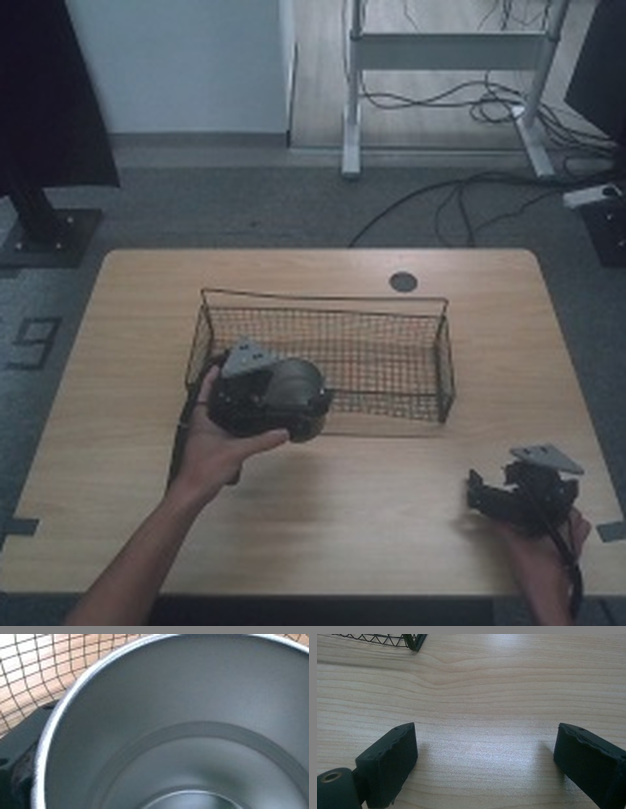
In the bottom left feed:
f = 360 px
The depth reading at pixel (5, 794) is 71 mm.
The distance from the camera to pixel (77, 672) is 337 mm.
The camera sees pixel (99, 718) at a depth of 83 mm.
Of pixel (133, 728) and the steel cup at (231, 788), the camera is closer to pixel (133, 728).
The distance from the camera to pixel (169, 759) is 106 mm.
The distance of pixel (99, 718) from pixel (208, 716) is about 31 mm.
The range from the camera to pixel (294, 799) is 97 mm.
